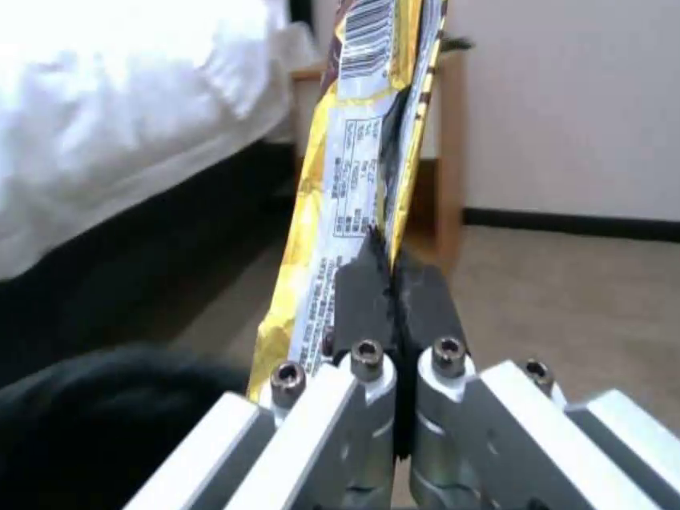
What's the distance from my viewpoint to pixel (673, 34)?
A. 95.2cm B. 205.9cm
A.

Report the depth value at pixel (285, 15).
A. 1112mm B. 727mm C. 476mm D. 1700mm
A.

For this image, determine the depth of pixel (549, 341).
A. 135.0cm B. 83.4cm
B.

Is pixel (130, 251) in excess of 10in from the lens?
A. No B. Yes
B.

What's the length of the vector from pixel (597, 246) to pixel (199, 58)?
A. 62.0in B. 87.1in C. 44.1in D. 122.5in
C.

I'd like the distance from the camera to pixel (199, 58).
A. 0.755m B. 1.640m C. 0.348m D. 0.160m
A.

